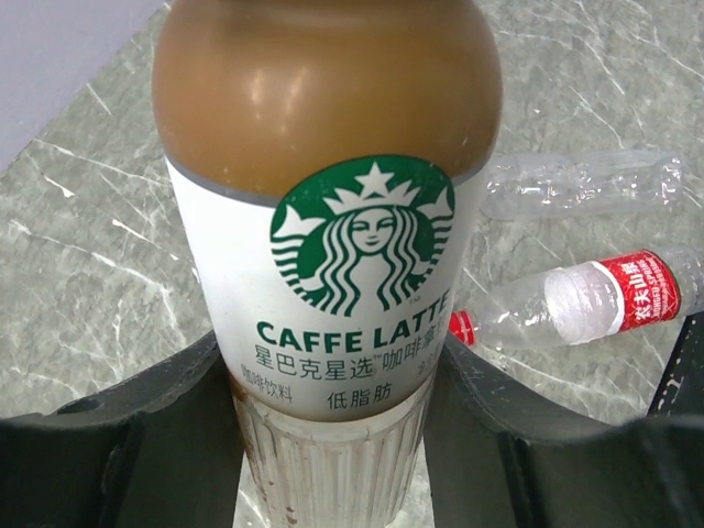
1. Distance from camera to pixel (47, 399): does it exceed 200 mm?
Yes
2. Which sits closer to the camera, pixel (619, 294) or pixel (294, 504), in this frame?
Pixel (294, 504)
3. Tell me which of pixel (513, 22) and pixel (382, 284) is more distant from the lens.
Pixel (513, 22)
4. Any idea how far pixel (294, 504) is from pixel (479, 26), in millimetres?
About 115 mm
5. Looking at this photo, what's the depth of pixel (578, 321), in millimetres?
About 387 mm
